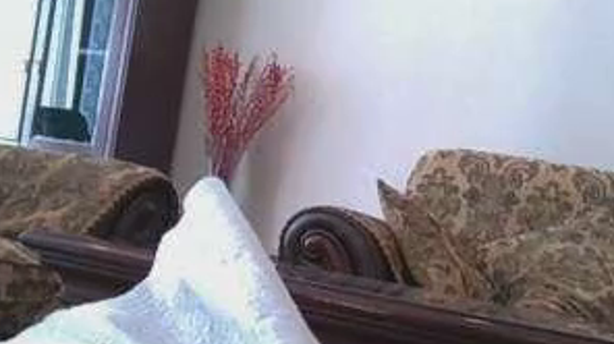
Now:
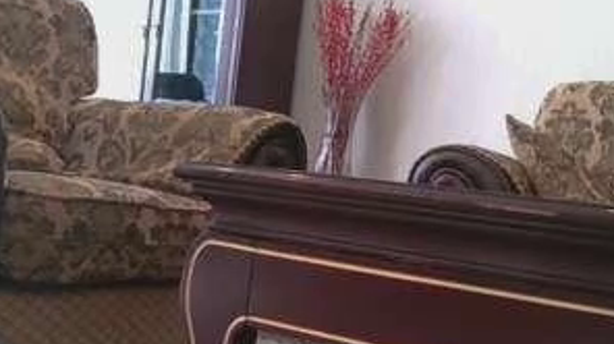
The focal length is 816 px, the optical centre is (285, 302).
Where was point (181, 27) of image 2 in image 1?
[69, 61]
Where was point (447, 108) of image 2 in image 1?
[326, 164]
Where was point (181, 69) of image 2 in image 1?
[67, 103]
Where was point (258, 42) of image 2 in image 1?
[142, 86]
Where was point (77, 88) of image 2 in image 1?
out of view
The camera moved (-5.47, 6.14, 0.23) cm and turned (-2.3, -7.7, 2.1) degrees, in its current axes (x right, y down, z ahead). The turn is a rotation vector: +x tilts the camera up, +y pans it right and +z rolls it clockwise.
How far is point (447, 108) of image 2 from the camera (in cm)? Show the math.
Same point in image 1: (326, 164)
Lens distortion: small
Without the rotation = (326, 164) rotated by (2.3, 7.7, -2.1) degrees = (432, 124)
Parallax in y = 124 - 108 = 16 px
Pixels from centre = 124 - 302 = -178 px
Depth = (focal length * move down - pixels from centre * move ahead) / parallax = (816 * 6.14 - (-178) * 0.23) / 16 = (5010.24 - (-40.94)) / 16 = 5051.18 / 16 = 315.7 cm
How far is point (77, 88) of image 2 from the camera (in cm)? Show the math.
Same point in image 1: out of view, so can't triangulate
Estimated depth: about 217.6 cm
